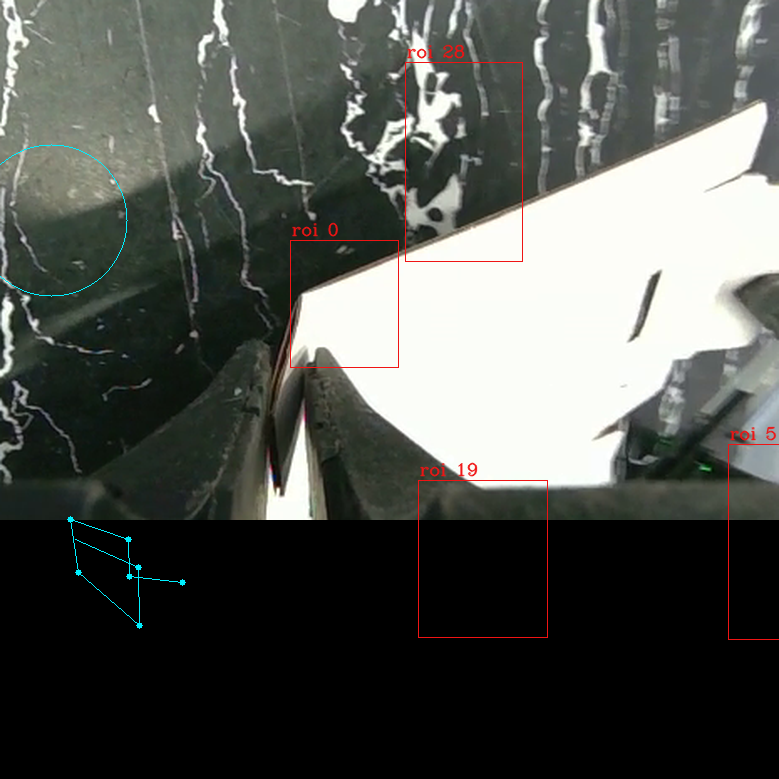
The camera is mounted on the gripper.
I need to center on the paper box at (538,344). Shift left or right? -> right
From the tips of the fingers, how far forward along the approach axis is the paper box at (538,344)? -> approximately 1.3 inches
